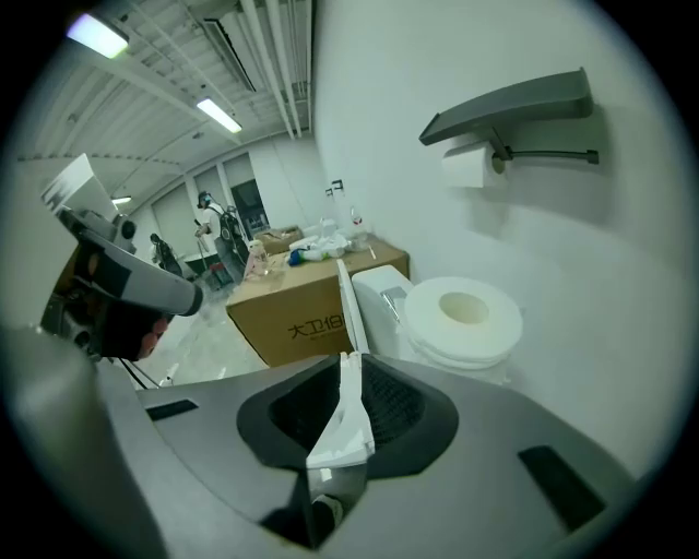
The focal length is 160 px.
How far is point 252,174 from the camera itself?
3.342m

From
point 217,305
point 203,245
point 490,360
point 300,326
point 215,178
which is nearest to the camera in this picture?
point 490,360

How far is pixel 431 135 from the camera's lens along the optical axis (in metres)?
0.217

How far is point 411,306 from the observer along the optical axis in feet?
0.467

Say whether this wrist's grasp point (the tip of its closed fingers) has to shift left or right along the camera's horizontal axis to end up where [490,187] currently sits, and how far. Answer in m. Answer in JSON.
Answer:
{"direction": "right", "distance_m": 0.270}

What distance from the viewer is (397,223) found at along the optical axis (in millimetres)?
684

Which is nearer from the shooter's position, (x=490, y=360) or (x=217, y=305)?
(x=490, y=360)

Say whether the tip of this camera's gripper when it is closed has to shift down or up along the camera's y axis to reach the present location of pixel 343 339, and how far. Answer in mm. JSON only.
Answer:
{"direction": "down", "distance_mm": 249}

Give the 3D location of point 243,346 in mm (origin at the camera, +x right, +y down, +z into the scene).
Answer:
(-940, 612, 1254)

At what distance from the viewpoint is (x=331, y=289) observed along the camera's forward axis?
661mm

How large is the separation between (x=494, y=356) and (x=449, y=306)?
0.059 meters

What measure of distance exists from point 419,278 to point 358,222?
0.514 m

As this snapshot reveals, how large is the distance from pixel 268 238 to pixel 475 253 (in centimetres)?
319.1

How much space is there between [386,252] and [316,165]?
3.747 m

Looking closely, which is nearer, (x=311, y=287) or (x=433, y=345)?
(x=433, y=345)

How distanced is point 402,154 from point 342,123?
89.6 centimetres

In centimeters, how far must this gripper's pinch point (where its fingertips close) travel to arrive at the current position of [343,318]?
64.2

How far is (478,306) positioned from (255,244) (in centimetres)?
91.2

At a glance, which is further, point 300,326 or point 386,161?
point 300,326

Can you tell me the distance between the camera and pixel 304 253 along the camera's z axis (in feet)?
2.881

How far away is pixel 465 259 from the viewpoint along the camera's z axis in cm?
35.5

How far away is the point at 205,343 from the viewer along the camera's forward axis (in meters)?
1.341

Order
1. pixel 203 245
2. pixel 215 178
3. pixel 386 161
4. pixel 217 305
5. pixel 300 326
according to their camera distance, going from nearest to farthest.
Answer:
pixel 386 161 → pixel 300 326 → pixel 217 305 → pixel 215 178 → pixel 203 245

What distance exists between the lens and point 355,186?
1.170m

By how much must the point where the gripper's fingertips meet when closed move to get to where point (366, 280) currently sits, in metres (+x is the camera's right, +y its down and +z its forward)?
(0.048, -0.047, 0.292)

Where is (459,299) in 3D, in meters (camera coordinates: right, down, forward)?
(0.099, 0.020, 0.133)

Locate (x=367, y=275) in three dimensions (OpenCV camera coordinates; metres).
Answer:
(0.046, -0.005, 0.420)
